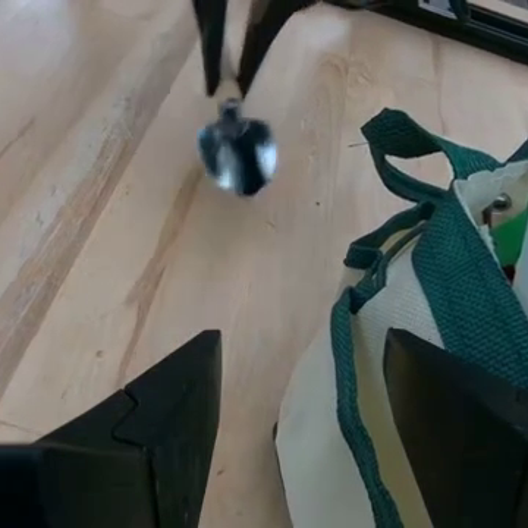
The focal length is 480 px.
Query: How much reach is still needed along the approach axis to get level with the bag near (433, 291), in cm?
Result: 2.0 centimetres
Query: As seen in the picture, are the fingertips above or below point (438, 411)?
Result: Above
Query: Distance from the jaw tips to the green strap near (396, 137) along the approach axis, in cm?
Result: 8.4 centimetres
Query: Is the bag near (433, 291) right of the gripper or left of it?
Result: Right
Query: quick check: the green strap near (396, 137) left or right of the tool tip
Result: Right
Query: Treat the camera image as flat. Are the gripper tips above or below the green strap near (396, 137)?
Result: Below
